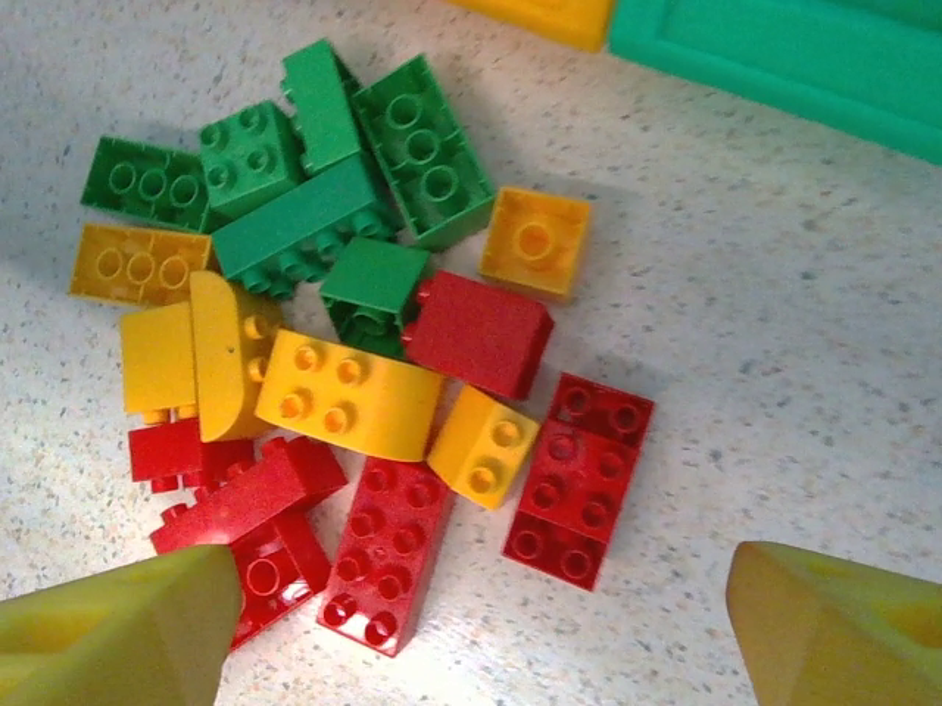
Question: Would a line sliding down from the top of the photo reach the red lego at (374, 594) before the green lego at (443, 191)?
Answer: No.

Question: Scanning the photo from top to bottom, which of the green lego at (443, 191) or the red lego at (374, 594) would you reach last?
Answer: The red lego.

